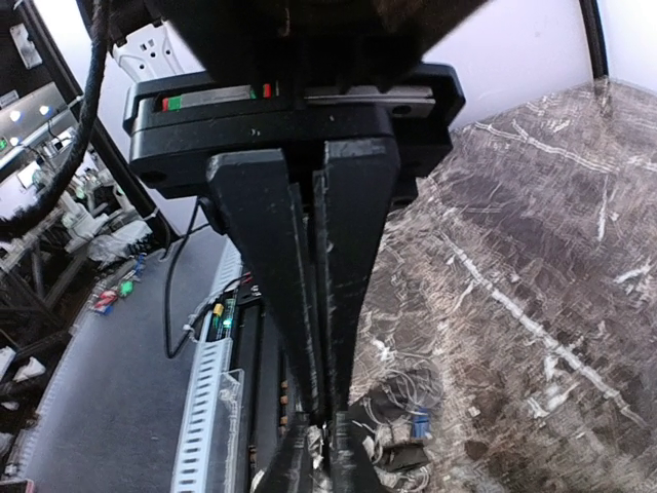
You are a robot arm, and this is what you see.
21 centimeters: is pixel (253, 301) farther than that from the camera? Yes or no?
yes
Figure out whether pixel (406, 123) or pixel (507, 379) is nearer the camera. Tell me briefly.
The nearer one is pixel (406, 123).
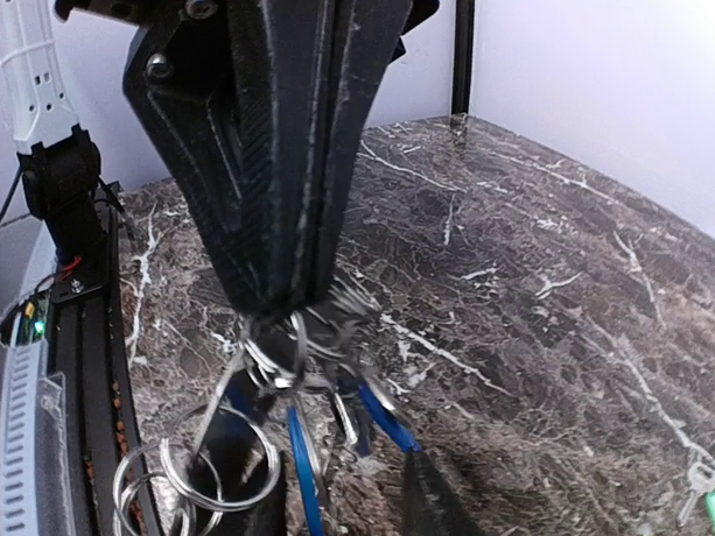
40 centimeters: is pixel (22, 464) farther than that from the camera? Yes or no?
no
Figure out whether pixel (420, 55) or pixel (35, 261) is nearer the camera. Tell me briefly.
The nearer one is pixel (35, 261).
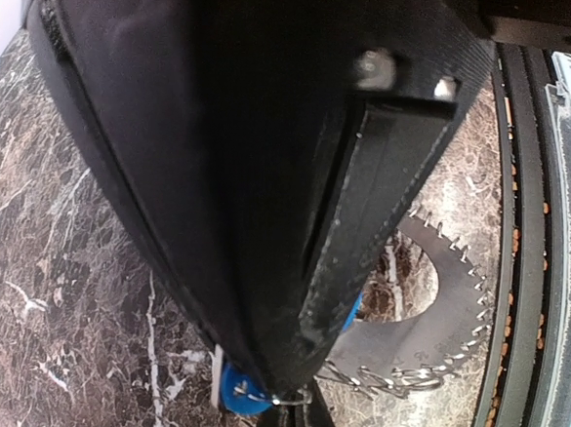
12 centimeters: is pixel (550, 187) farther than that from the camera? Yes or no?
yes
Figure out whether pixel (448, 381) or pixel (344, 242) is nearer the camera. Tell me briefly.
The nearer one is pixel (344, 242).
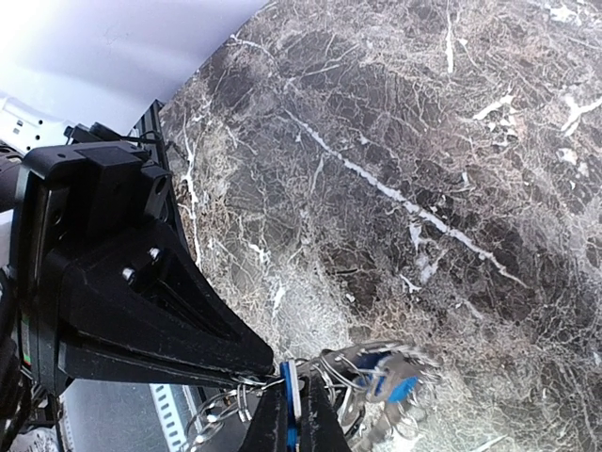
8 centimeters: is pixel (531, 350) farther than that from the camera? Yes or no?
yes
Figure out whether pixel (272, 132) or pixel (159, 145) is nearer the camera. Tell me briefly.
The nearer one is pixel (272, 132).
